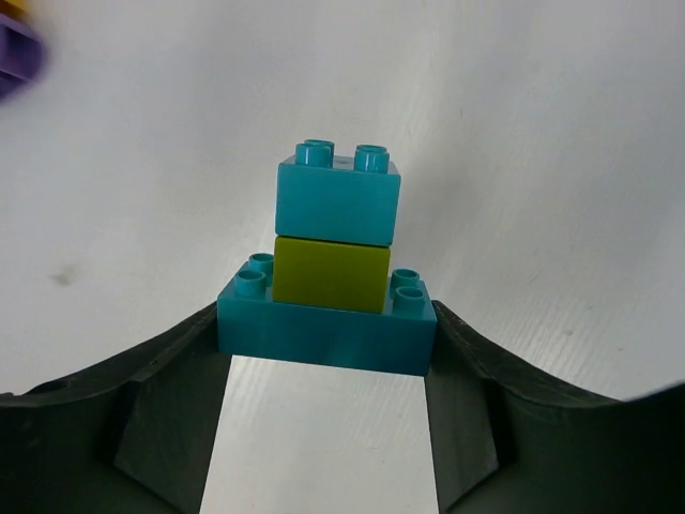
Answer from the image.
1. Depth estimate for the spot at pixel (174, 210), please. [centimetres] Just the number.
25.1
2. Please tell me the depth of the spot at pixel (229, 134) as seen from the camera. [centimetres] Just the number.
24.2
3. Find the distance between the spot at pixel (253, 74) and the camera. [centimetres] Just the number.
23.6
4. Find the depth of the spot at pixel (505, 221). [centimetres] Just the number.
22.1
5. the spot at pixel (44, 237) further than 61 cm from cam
No.
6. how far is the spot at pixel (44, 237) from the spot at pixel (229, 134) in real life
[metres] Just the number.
0.143
